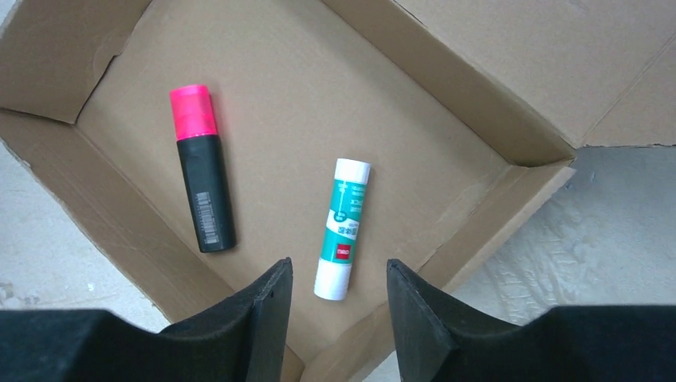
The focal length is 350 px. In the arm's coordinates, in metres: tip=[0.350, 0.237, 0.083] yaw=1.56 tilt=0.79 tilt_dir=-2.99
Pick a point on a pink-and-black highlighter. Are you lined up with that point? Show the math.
Pink-and-black highlighter: at (198, 141)
Going straight down, the gripper lands at: (354, 238)
Gap right in the image: about -0.098 m
Gap up in the image: about 0.057 m
Image right, in the arm's axes = (cos(yaw), sin(yaw)) = (cos(1.56), sin(1.56)) = (0.011, 1.000)
Image up, in the arm's axes = (-sin(yaw), cos(yaw)) = (-1.000, 0.011)
Move = gap right * image right + gap up * image up = -0.098 * (0.011, 1.000) + 0.057 * (-1.000, 0.011) = (-0.058, -0.097) m
Target = tip + move = (0.350, 0.237) + (-0.058, -0.097) = (0.292, 0.140) m
Length of the move = sqrt((-0.058)^2 + (-0.097)^2) = 0.113 m
Lined up (within 0.02 m)? 0.113 >= 0.02, so no
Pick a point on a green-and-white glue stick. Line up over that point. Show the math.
Green-and-white glue stick: at (351, 177)
Going straight down, the gripper lands at: (354, 238)
Gap right in the image: about -0.001 m
Gap up in the image: about 0.035 m
Image right, in the arm's axes = (cos(yaw), sin(yaw)) = (cos(1.56), sin(1.56)) = (0.011, 1.000)
Image up, in the arm's axes = (-sin(yaw), cos(yaw)) = (-1.000, 0.011)
Move = gap right * image right + gap up * image up = -0.001 * (0.011, 1.000) + 0.035 * (-1.000, 0.011) = (-0.035, -0.001) m
Target = tip + move = (0.350, 0.237) + (-0.035, -0.001) = (0.315, 0.236) m
Length of the move = sqrt((-0.035)^2 + (-0.001)^2) = 0.035 m
Lined up before the move (within 0.02 m)? 0.035 >= 0.02, so no
